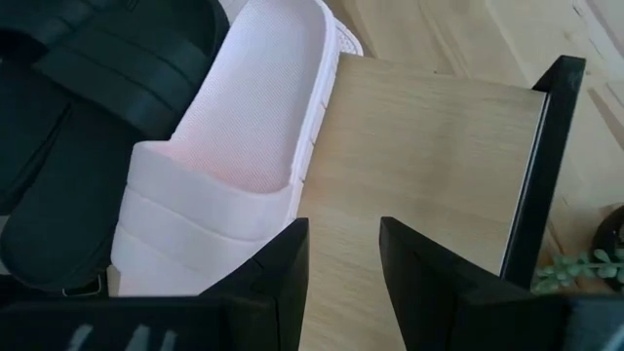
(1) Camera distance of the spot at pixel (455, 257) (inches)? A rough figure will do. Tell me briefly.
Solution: Maybe 3 in.
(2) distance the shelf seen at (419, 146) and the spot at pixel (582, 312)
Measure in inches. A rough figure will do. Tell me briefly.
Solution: Roughly 7 in in a straight line.
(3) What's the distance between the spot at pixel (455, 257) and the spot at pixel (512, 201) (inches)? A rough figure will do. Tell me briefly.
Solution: That's roughly 5 in.
